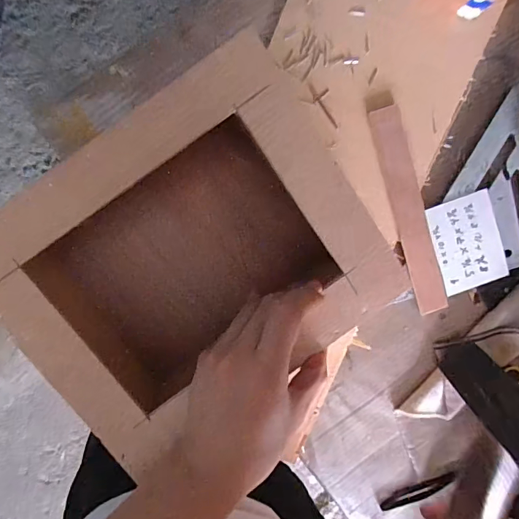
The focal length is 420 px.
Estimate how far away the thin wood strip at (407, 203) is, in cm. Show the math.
Edges: (377, 93), (435, 312)
Physical size ≈ 23.1 cm
Size in the image = √((435 − 377)² + (312 − 93)²) = 227 px
Depth = focal length × physical size ÷ size in the image = 420 × 23.1 ÷ 227 = 42.7 cm
